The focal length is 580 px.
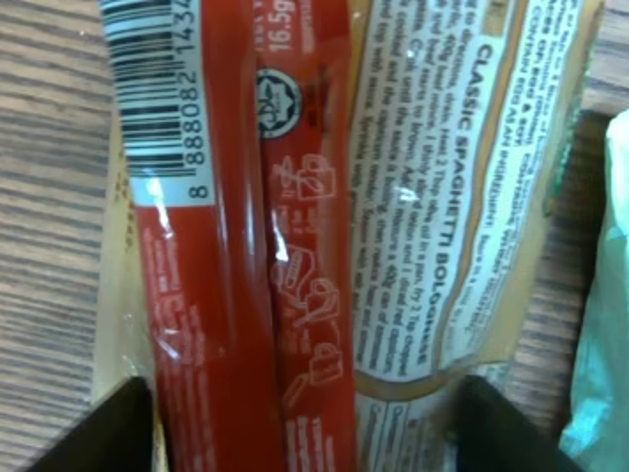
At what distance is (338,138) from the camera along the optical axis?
0.07 m

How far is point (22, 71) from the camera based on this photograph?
0.12 m

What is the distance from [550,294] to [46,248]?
0.11 m

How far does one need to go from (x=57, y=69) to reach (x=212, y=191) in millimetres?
65

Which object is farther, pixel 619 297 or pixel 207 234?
pixel 619 297

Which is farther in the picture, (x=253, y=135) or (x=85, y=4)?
(x=85, y=4)

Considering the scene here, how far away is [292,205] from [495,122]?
1.18 inches

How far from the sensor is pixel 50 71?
11.6 centimetres

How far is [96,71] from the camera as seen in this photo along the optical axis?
0.379 ft

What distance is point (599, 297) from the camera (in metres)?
0.11

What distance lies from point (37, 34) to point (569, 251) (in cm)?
11.9

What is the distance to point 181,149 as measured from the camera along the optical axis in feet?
0.24

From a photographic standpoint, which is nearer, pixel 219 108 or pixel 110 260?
pixel 219 108

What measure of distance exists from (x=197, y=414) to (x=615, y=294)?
0.254 ft

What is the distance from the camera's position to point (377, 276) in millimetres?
80

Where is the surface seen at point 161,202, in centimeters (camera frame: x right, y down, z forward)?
(-2.0, -0.4, 7.5)

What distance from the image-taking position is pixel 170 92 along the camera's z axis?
0.07 metres

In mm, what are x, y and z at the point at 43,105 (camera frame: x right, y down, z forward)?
(-57, -28, 117)

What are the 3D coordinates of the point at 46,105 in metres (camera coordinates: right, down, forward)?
(-0.056, -0.028, 0.117)

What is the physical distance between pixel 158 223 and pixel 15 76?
0.07m

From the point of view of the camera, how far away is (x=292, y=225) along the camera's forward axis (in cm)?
7.5
